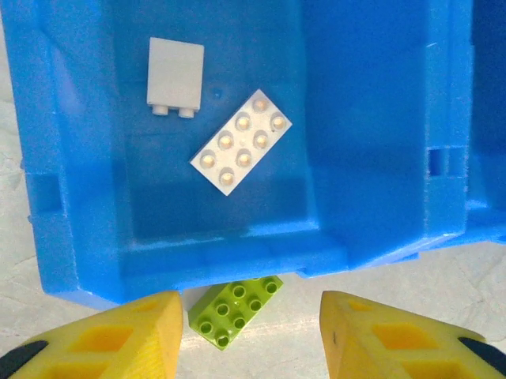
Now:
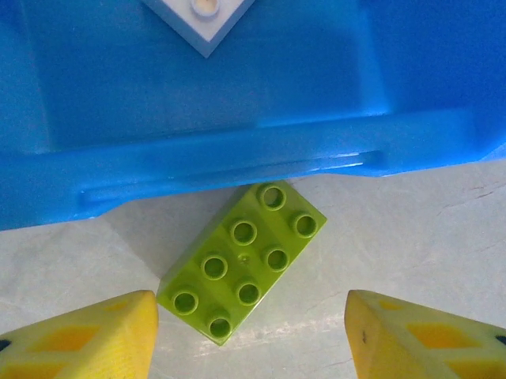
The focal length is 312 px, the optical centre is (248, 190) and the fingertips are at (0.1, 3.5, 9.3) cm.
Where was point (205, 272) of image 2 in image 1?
[217, 312]
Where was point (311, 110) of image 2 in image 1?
[279, 220]
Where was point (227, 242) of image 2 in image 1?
[230, 296]
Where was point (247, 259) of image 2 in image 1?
[239, 305]
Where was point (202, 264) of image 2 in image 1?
[216, 308]
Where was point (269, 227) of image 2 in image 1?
[252, 288]
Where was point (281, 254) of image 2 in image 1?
[257, 303]
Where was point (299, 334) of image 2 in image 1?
[265, 344]
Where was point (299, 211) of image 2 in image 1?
[268, 280]
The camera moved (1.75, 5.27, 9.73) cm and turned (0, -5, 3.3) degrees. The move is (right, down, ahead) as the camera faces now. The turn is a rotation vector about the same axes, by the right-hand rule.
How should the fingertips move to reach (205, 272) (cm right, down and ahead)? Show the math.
In image 1: (217, 312)
Lens distortion: small
Corrected for the turn = (217, 312) rotated by (0, 5, -3.3) degrees = (251, 312)
Parallax in x = 251 - 205 = 46 px
Pixels from centre = 251 - 248 = 3 px
Depth = (focal length * move right - pixels from centre * move ahead) / parallax = (312 * 1.75 - 3 * 9.73) / 46 = (546 - 29.19) / 46 = 516.81 / 46 = 11.2 cm
Right of the camera = (x - centre x) * depth / focal length = (205 - 248) * 11.2 / 312 = -1.5 cm
Down from the camera = (y - centre y) * depth / focal length = (272 - 190) * 11.2 / 312 = 2.9 cm
From the fingertips = (right, down, depth) - fingertips = (-1.5, 2.9, 11.2) - (0.1, 3.5, 9.3) = (-1.6, -0.6, 1.9) cm
Between the fingers? no
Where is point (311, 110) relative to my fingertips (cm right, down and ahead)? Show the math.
In image 1: (279, 220)
Lens distortion: small
Corrected for the turn = (279, 220) rotated by (0, 5, -3.3) degrees = (309, 218)
Parallax in y = 218 - 110 = 108 px
Pixels from centre = 218 - 190 = 28 px
Depth = (focal length * move down - pixels from centre * move ahead) / parallax = (312 * 5.27 - 28 * 9.73) / 108 = (1644.24 - 272.44) / 108 = 1371.8 / 108 = 12.7 cm
Right of the camera = (x - centre x) * depth / focal length = (311 - 248) * 12.7 / 312 = 2.6 cm
Down from the camera = (y - centre y) * depth / focal length = (110 - 190) * 12.7 / 312 = -3.3 cm
From the fingertips = (right, down, depth) - fingertips = (2.6, -3.3, 12.7) - (0.1, 3.5, 9.3) = (2.5, -6.8, 3.4) cm
Between the fingers? no
